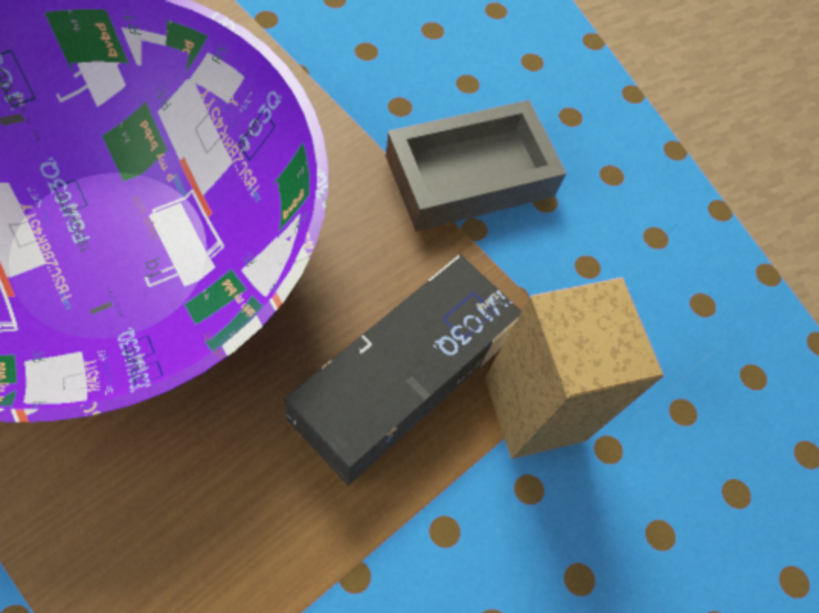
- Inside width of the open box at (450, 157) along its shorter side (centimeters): 3.8
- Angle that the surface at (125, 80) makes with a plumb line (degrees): 44
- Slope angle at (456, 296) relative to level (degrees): 0
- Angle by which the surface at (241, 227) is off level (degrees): 42
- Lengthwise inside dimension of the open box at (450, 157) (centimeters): 7.2
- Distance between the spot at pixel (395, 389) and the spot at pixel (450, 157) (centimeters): 16.0
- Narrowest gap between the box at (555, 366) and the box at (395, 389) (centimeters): 0.6
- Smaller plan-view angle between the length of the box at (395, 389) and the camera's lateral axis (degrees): 44
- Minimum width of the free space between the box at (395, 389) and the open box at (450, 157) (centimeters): 3.8
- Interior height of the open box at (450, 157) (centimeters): 1.4
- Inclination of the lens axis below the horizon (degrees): 63
